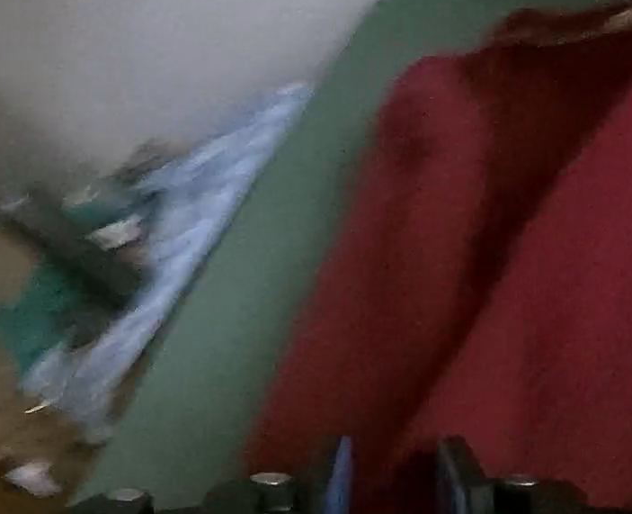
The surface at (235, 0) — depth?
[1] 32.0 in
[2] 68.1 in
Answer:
1
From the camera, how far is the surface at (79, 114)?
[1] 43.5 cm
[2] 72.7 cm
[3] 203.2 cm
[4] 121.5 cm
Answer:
4
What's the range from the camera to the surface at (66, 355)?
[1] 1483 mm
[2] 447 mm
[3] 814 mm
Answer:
3
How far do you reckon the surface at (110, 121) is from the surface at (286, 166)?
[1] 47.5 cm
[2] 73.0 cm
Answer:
2
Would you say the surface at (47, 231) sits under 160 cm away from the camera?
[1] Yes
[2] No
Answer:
1
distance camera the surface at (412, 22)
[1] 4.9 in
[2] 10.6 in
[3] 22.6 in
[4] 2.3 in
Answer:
3
